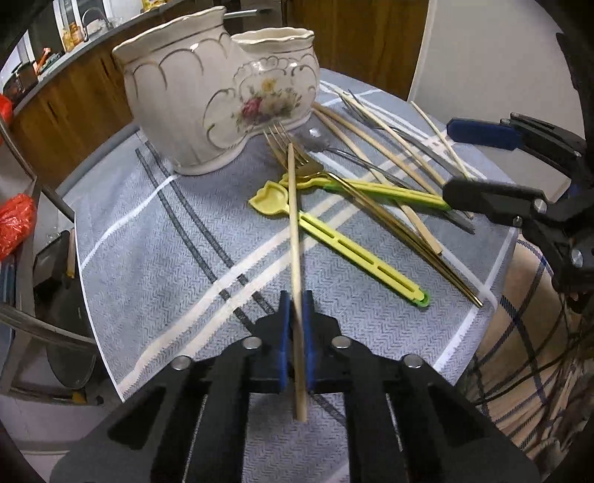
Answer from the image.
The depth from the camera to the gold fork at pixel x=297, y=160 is 17.3 cm.
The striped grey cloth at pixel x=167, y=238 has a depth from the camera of 15.0 cm.
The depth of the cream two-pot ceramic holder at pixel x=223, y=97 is 12.6 cm.
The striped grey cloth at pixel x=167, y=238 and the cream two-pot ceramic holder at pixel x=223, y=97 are 10.8 cm apart.
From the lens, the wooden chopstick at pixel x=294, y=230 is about 14.3 cm away.
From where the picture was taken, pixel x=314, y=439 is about 8.9 cm away.
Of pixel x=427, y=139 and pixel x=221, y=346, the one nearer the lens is pixel x=221, y=346.
